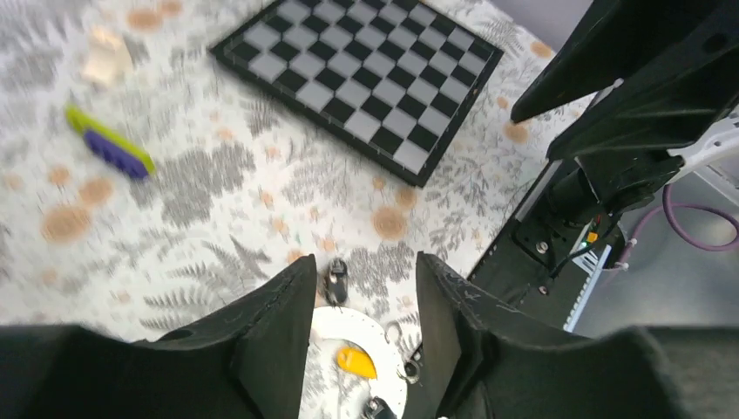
Q: How much space is there between your fingertips and the yellow key at column 355, row 362? Round it.
A: 10 inches
